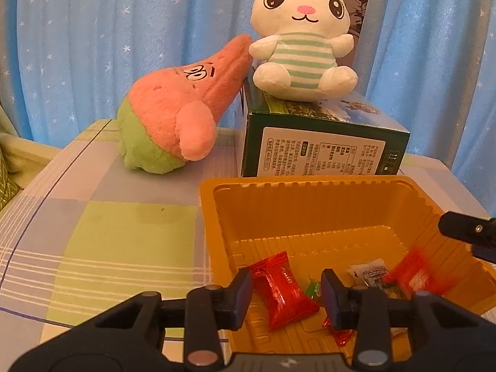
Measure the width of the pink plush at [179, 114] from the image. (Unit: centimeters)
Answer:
About 5.0 centimeters.
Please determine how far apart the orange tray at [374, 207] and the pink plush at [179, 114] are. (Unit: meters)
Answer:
Straight line: 0.276 meters.
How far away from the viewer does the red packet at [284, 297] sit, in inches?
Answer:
That's 9.3 inches.
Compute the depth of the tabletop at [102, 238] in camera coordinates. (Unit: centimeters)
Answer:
27.4 centimeters or so.
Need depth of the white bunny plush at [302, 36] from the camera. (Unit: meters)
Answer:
About 0.290 meters.
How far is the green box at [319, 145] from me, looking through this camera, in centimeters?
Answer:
About 33.0 centimeters.
